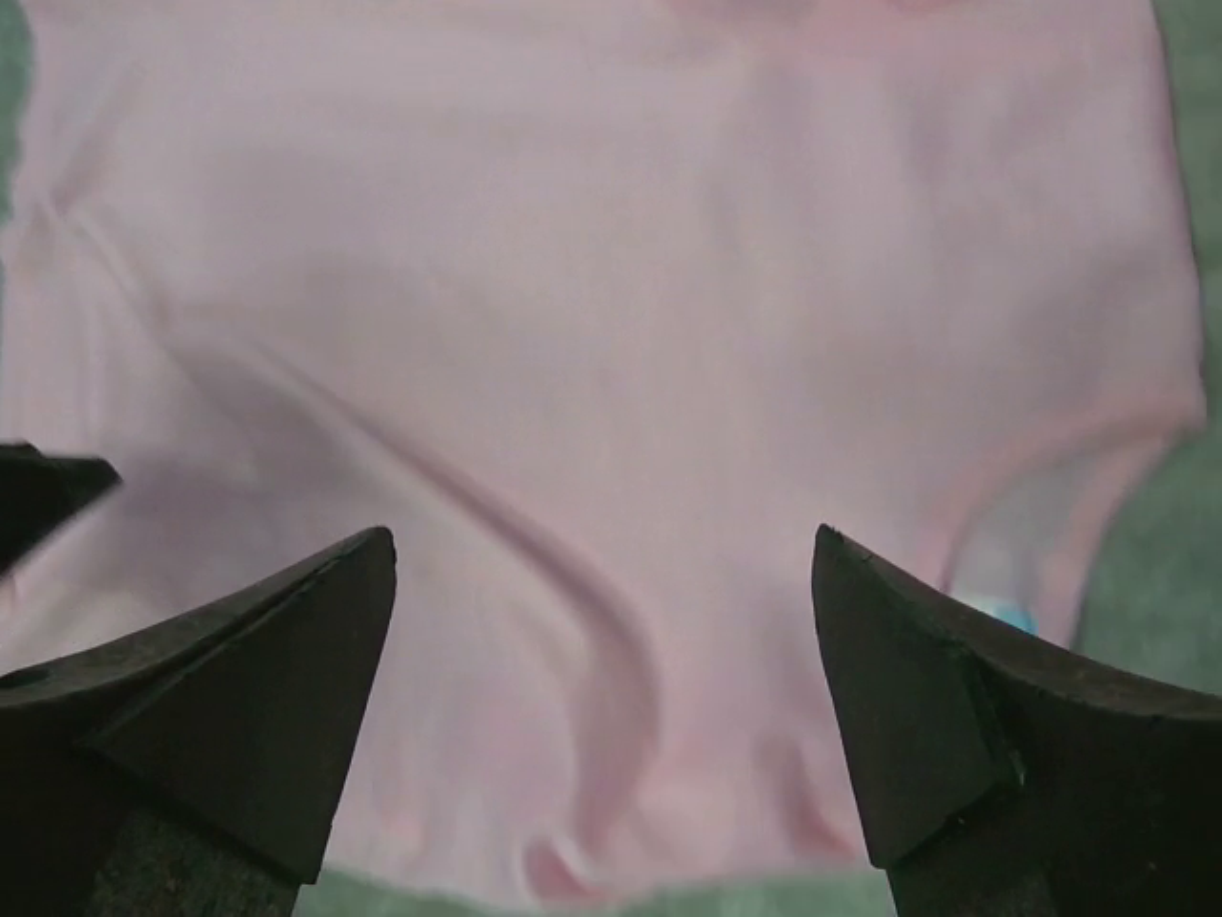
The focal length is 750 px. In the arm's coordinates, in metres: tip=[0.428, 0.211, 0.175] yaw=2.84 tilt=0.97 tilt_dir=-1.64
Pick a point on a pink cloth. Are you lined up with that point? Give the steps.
Pink cloth: at (600, 297)
Going straight down, the gripper lands at: (744, 522)
Gap right in the picture ≈ -0.060 m
Gap up in the picture ≈ 0.095 m
Picture right, in the arm's axes = (cos(yaw), sin(yaw)) = (cos(2.84), sin(2.84)) = (-0.955, 0.297)
Picture up, in the arm's axes = (-sin(yaw), cos(yaw)) = (-0.297, -0.955)
Move = gap right × picture right + gap up × picture up = -0.060 × (-0.955, 0.297) + 0.095 × (-0.297, -0.955) = (0.029, -0.109) m
New position = tip + move = (0.428, 0.211) + (0.029, -0.109) = (0.457, 0.102) m
Distance to move = √(0.029² + (-0.109)²) = 0.113 m
Lined up (within 0.02 m)? 0.113 ≥ 0.02, so no
